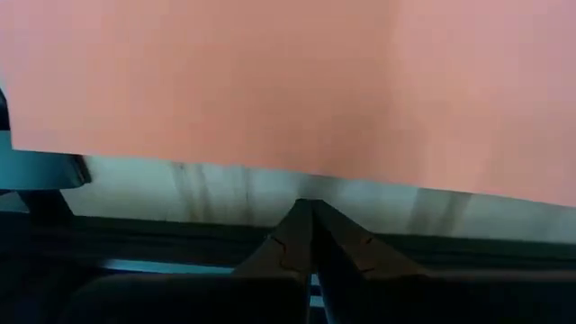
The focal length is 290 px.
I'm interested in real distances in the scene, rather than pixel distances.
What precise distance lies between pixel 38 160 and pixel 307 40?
11.0 cm

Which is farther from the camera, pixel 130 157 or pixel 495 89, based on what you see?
pixel 130 157

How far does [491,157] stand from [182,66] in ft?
0.338

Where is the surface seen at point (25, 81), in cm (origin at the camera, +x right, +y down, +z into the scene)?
(-8.8, -2.8, 9.8)

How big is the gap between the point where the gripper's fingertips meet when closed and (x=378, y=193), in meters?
0.024

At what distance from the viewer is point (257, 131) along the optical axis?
0.098 m

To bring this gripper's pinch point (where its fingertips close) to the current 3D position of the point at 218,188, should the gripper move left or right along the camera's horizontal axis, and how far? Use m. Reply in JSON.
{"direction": "left", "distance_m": 0.037}

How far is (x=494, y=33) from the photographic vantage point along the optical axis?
0.079 metres

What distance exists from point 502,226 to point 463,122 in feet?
0.154

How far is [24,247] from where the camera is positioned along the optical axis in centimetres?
12.0

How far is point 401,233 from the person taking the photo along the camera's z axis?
11.4 cm

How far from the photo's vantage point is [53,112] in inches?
4.00

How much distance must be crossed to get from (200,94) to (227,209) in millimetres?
47

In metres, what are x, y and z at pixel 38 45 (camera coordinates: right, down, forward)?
(-0.079, -0.037, 0.092)

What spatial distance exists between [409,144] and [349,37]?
3.9cm

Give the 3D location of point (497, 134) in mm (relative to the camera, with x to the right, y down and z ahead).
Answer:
(66, -9, 91)

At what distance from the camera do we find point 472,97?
0.285ft

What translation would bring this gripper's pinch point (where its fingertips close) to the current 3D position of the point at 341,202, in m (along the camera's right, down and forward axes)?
(0.010, -0.004, 0.001)

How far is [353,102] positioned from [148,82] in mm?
66

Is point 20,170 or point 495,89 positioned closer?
point 495,89

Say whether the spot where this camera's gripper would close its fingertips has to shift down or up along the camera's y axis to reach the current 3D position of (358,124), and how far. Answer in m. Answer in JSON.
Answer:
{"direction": "up", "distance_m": 0.031}

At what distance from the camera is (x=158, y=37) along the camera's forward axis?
8.8 centimetres

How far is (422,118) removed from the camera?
0.298 feet

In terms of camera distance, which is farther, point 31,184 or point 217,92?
point 31,184

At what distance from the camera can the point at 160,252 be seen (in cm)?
11.4
